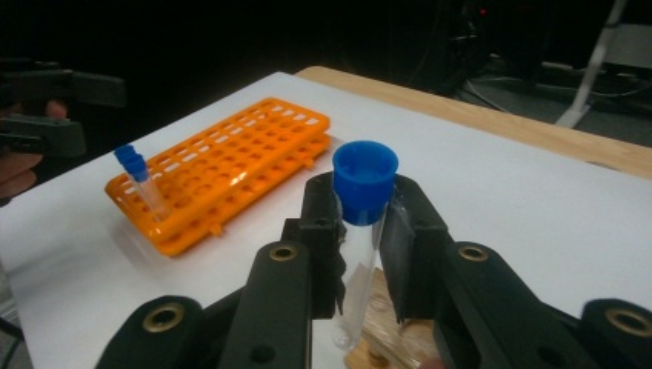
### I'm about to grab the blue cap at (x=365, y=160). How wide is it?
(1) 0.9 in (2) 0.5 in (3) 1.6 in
2

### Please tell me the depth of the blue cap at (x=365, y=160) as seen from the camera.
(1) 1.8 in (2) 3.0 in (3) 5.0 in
2

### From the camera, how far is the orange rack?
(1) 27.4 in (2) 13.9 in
2

